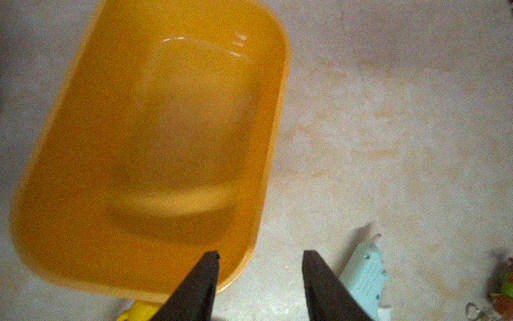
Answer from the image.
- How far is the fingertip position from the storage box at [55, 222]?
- ~6 in
